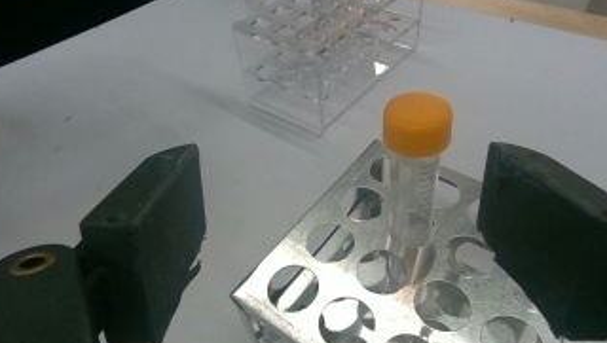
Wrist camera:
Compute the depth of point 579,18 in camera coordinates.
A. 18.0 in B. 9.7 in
A. 18.0 in
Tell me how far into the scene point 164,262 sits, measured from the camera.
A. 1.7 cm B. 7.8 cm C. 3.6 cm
B. 7.8 cm
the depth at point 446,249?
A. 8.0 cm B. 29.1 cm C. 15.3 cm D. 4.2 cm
C. 15.3 cm
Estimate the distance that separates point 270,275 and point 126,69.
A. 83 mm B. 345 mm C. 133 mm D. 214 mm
B. 345 mm
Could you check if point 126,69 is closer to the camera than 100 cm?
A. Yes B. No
A. Yes
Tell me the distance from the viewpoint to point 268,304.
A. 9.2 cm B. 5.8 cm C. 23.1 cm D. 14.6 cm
D. 14.6 cm
